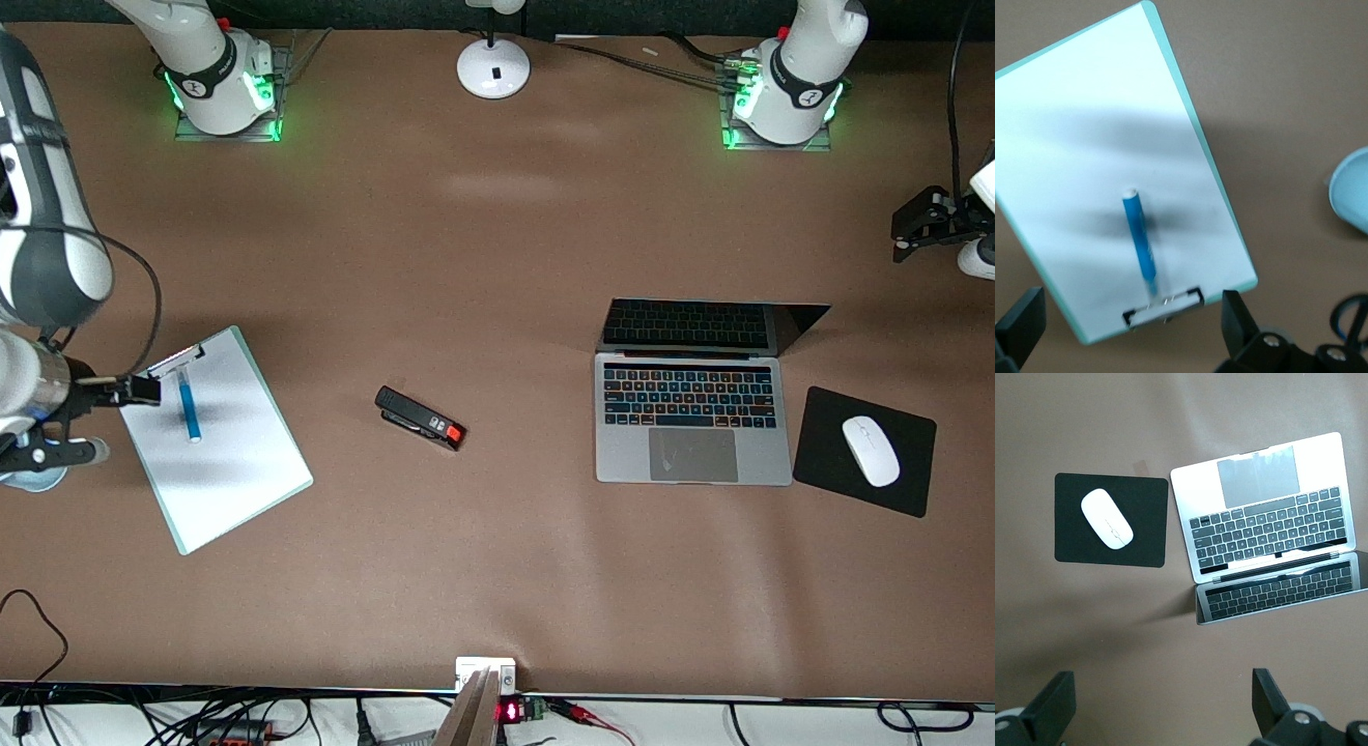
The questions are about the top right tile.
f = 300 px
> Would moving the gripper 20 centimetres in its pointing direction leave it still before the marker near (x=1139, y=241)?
Nope.
